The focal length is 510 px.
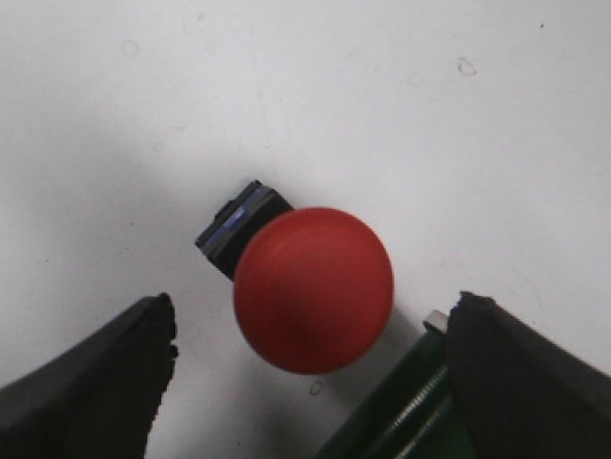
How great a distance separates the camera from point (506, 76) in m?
0.212

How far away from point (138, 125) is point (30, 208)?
0.043m

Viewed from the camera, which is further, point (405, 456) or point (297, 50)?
point (297, 50)

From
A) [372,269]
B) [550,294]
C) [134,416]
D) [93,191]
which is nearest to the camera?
[134,416]

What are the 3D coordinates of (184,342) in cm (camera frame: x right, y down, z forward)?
(-4.4, 4.0, 18.6)

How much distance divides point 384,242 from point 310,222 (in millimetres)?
94

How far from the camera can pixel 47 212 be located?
0.169 m

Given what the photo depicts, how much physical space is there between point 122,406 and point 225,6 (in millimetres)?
138

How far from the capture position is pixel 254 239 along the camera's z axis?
0.117 metres

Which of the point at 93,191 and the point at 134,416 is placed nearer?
the point at 134,416

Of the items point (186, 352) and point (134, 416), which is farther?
point (186, 352)

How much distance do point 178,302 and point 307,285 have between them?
83mm

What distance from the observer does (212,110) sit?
0.180 meters

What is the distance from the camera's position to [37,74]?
0.163m

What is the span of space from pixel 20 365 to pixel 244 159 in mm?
101

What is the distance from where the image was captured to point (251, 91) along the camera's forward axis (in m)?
0.183

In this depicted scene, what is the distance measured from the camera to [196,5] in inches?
6.86

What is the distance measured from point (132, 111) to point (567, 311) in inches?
8.05

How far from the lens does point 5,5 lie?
15.9cm

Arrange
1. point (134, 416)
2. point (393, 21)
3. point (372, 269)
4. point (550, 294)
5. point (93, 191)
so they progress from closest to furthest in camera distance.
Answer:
point (134, 416)
point (372, 269)
point (93, 191)
point (393, 21)
point (550, 294)

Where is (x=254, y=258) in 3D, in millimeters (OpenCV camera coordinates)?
(-11, 6, 114)

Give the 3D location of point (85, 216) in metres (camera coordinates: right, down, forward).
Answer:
(-0.073, -0.004, 0.172)

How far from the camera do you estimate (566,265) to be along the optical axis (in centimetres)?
23.2
